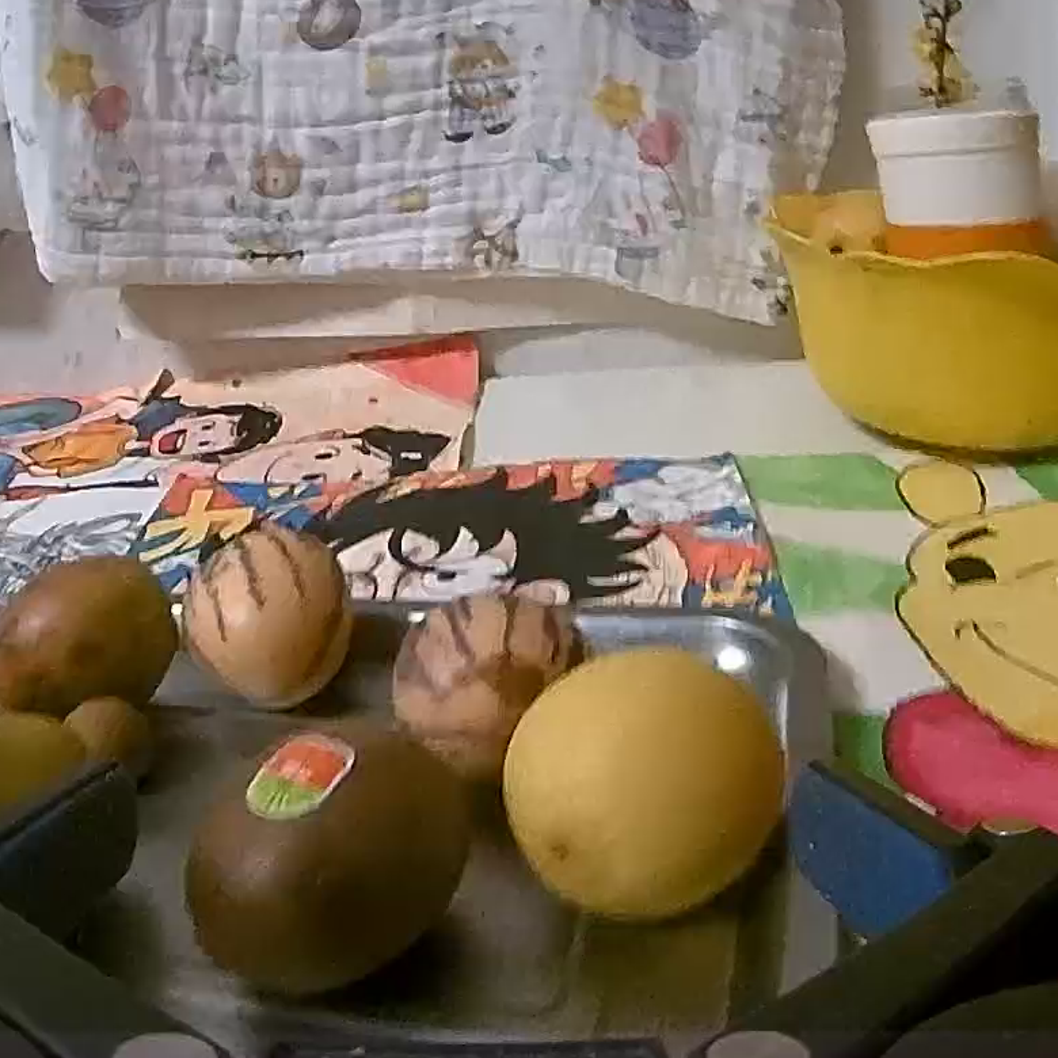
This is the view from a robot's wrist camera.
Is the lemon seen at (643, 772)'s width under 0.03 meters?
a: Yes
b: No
b
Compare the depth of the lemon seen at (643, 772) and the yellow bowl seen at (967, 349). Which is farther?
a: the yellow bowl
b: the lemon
a
